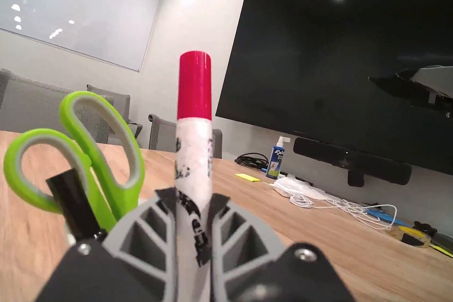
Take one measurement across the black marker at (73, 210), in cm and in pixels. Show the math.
Physical span ≈ 1.4 cm
Opposite edges: (63, 215), (89, 203)
Span in pixels = √((89 − 63)² + (215 − 203)²) = 29 px
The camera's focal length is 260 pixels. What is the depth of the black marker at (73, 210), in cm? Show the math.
Distance = focal length × physical span / span in pixels = 260 × 1.4 / 29 = 12.6 cm
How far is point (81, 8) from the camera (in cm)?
230.1
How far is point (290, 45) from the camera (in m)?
1.25
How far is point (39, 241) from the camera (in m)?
0.28
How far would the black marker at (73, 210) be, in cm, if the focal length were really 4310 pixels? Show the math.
Distance = focal length × physical span / span in pixels = 4310 × 1.4 / 29 = 208.1 cm
